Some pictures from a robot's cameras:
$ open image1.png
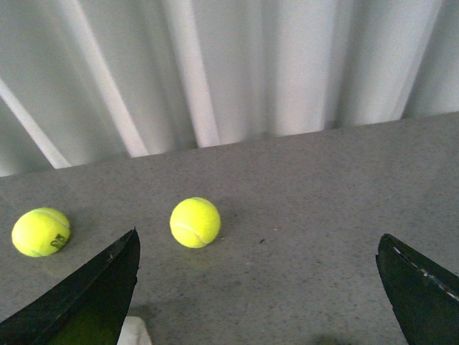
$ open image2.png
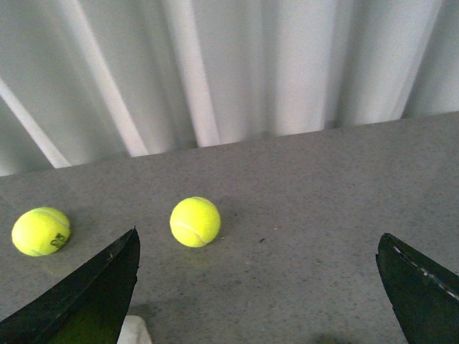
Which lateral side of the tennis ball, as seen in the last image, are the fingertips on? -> Right.
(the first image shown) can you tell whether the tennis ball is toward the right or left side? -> Left.
